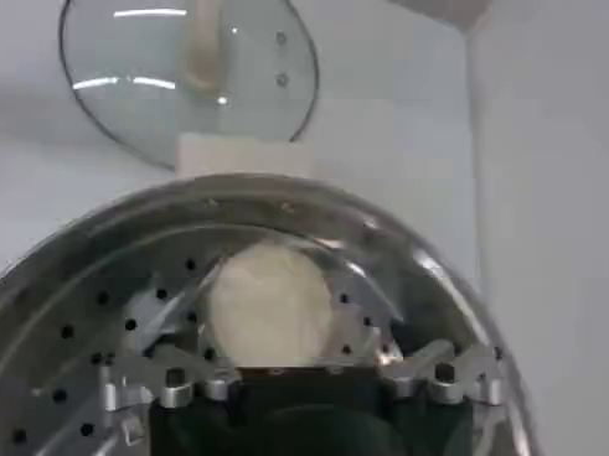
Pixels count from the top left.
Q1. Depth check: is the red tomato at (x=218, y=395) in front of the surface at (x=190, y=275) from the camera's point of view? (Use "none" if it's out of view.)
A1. none

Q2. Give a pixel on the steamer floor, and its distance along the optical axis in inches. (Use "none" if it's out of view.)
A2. (x=52, y=373), 8 inches

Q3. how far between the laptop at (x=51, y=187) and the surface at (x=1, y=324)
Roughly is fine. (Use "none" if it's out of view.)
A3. none

